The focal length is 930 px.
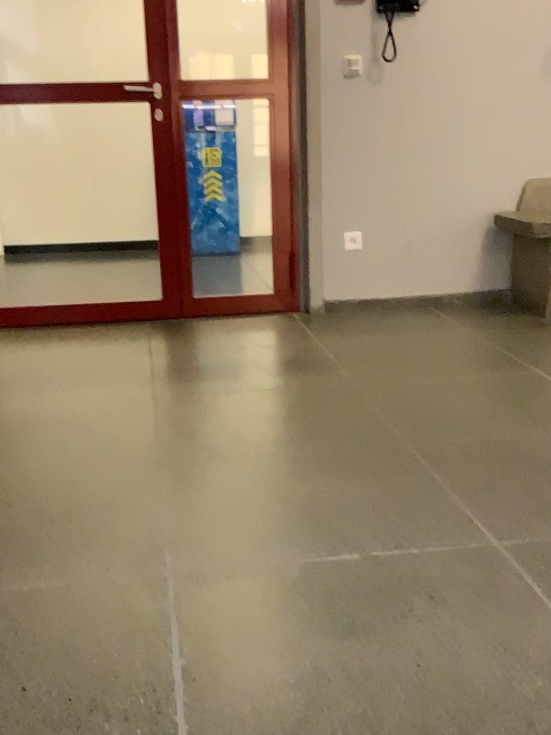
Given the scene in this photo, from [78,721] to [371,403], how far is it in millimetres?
1823

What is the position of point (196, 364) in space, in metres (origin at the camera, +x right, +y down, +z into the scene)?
(-0.32, -0.01, 3.71)

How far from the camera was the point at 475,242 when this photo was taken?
15.2 feet

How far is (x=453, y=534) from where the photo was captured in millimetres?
2116

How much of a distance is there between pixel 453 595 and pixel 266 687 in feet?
1.57

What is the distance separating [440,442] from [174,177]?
2.28 metres

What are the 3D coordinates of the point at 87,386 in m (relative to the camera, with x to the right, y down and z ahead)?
(-0.70, 0.07, 3.44)

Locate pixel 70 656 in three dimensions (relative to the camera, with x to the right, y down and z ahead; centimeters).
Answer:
(-37, 52, 164)

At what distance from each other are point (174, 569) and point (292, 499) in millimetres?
457

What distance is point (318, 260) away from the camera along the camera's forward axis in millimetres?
4580

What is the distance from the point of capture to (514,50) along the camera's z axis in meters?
4.44

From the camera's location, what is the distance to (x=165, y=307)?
15.0 feet

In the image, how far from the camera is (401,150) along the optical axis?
449 cm

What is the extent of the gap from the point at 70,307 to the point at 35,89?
1015 mm

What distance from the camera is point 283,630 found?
1.72m

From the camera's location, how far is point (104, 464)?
2614 millimetres

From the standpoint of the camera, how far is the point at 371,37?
4322mm
